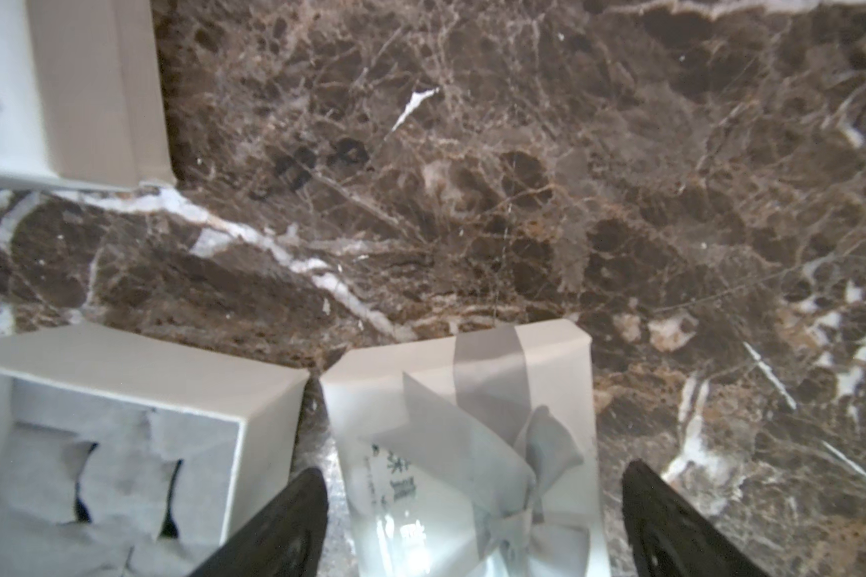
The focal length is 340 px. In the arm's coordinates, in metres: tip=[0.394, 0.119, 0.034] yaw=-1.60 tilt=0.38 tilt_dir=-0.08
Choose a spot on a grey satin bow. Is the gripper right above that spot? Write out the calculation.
Grey satin bow: pixel (485, 449)
Spot straight below the gripper: (474, 483)
Offset right in the image: about 0.002 m
Offset up in the image: about 0.014 m
Image right, in the arm's axes = (cos(yaw), sin(yaw)) = (cos(-1.60), sin(-1.60)) = (-0.029, -1.000)
Image up, in the arm's axes = (-sin(yaw), cos(yaw)) = (1.000, -0.029)
Move = offset right * image right + offset up * image up = 0.002 * (-0.029, -1.000) + 0.014 * (1.000, -0.029) = (0.014, -0.002) m
Target = tip + move = (0.394, 0.119) + (0.014, -0.002) = (0.408, 0.117) m
Length of the move = sqrt(0.014^2 + (-0.002)^2) = 0.014 m
Lined up (within 0.02 m)? 0.014 < 0.02, so yes
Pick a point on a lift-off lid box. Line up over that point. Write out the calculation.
Lift-off lid box: pixel (151, 357)
Spot straight below the gripper: (474, 483)
Offset right in the image: about -0.096 m
Offset up in the image: about 0.031 m
Image right, in the arm's axes = (cos(yaw), sin(yaw)) = (cos(-1.60), sin(-1.60)) = (-0.029, -1.000)
Image up, in the arm's axes = (-sin(yaw), cos(yaw)) = (1.000, -0.029)
Move = offset right * image right + offset up * image up = -0.096 * (-0.029, -1.000) + 0.031 * (1.000, -0.029) = (0.034, 0.095) m
Target = tip + move = (0.394, 0.119) + (0.034, 0.095) = (0.428, 0.214) m
Length of the move = sqrt(0.034^2 + 0.095^2) = 0.101 m
Lined up before moving (within 0.02 m)? 0.101 >= 0.02, so no
